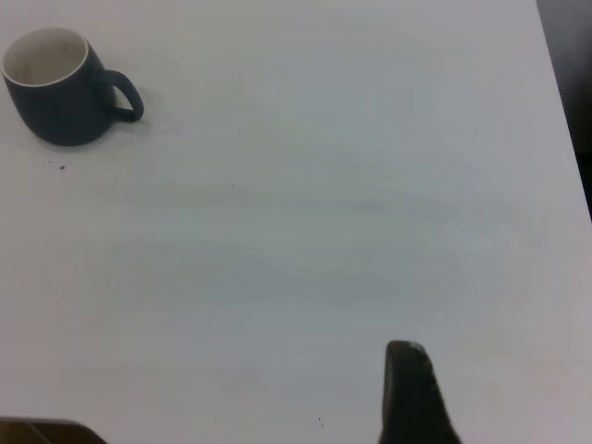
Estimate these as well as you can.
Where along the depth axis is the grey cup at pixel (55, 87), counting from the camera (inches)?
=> It's about 20.4 in away.
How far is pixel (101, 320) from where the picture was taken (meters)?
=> It's about 0.492 m away.
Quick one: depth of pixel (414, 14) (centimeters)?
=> Estimated at 68.3 cm.
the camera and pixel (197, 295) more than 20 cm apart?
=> Yes
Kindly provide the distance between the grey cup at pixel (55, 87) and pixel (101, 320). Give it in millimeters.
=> They're about 217 mm apart.
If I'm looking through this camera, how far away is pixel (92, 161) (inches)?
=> It's roughly 22.8 in from the lens.
